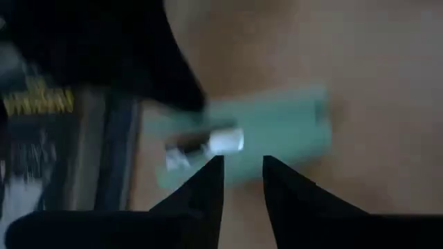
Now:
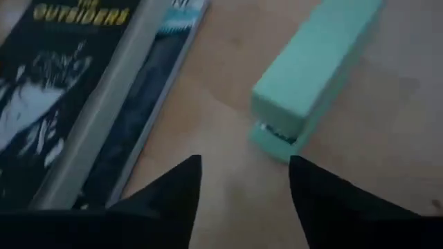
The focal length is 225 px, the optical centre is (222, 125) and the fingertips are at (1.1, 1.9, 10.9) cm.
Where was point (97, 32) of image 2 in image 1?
[54, 121]
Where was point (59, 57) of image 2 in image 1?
[30, 149]
